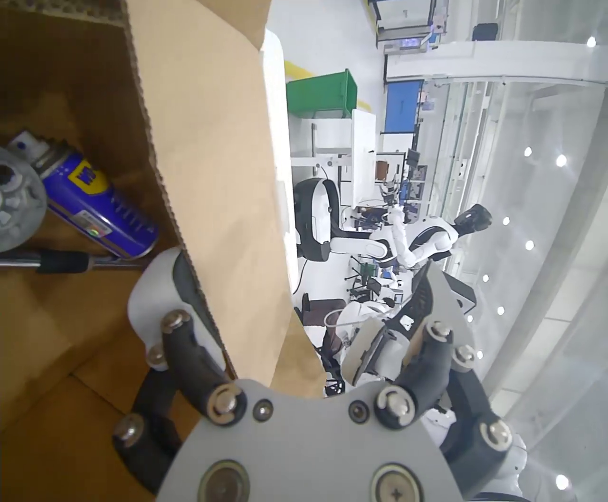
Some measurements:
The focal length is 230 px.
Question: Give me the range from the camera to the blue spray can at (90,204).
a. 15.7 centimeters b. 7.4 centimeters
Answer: a.

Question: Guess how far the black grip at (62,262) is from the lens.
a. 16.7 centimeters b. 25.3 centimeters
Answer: a.

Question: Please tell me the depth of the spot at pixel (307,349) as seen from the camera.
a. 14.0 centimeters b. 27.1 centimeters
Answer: b.

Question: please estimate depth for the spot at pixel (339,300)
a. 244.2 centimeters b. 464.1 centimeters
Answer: a.

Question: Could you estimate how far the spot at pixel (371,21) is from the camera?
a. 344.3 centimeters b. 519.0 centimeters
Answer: a.

